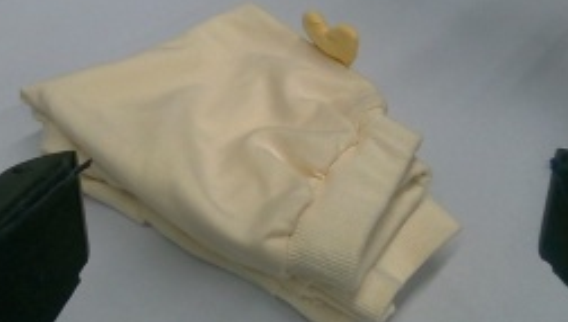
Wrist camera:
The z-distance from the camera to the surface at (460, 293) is 0.254 m.
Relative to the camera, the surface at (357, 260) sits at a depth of 0.188 m.
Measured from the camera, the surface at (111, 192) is 0.246 m away.
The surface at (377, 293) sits 0.212 m from the camera.
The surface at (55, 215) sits 0.075 m from the camera.
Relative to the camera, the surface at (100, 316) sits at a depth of 0.216 m.
